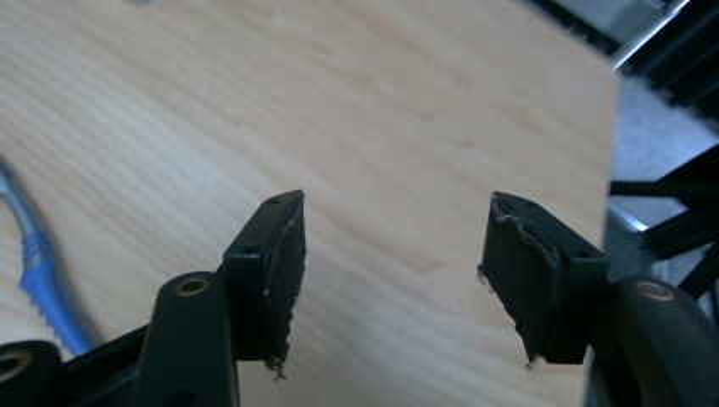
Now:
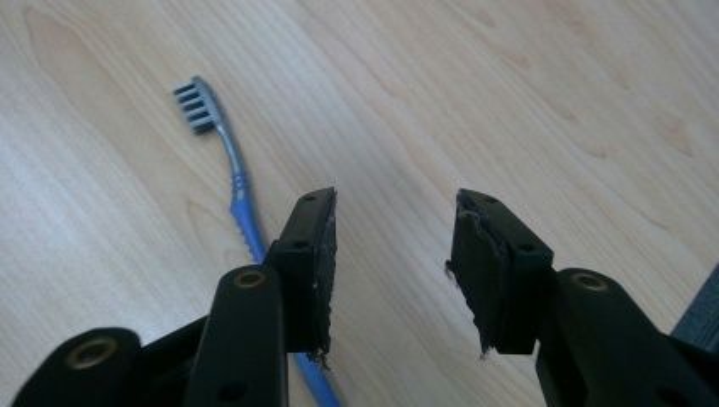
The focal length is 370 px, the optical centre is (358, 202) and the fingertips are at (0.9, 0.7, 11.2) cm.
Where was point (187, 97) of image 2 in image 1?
out of view
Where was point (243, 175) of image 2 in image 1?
[41, 236]
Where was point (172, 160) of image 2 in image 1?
out of view
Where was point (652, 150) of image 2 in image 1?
[510, 133]
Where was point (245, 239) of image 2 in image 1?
[45, 319]
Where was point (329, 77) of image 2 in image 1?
[159, 117]
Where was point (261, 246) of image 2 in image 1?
[75, 322]
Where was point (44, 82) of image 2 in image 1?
out of view
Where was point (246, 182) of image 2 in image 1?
[47, 244]
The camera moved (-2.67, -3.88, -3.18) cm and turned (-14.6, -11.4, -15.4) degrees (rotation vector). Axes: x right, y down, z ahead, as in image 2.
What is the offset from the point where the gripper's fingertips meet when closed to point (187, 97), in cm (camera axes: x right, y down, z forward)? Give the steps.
In image 1: out of view, so can't triangulate
Depth ~ 18.6 cm
Right of the camera = (x - centre x) * depth / focal length = (187 - 358) * 18.6 / 370 = -8.6 cm
Down from the camera = (y - centre y) * depth / focal length = (97 - 202) * 18.6 / 370 = -5.3 cm
From the fingertips = (right, down, depth) - fingertips = (-8.6, -5.3, 18.6) - (0.9, 0.7, 11.2) = (-9.5, -6.0, 7.4) cm
Between the fingers? no
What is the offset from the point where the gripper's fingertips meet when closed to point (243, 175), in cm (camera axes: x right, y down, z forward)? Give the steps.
In image 1: (41, 236)
Lens distortion: small
With the camera's turn undone = (41, 236) rotated by (14.6, 11.4, 15.4) degrees = (157, 75)
Disparity in y = 75 - 175 = -100 px
Pixels from centre = 75 - 202 = -127 px
Depth = (focal length * move down - pixels from centre * move ahead) / disparity = (370 * (-3.88) - (-127) * (-3.18)) / (-100) = (-1435.6 - 403.86) / (-100) = -1839.46 / (-100) = 18.4 cm
Right of the camera = (x - centre x) * depth / focal length = (243 - 358) * 18.4 / 370 = -5.7 cm
Down from the camera = (y - centre y) * depth / focal length = (175 - 202) * 18.4 / 370 = -1.3 cm
From the fingertips = (right, down, depth) - fingertips = (-5.7, -1.3, 18.4) - (0.9, 0.7, 11.2) = (-6.6, -2.0, 7.2) cm
Between the fingers? no
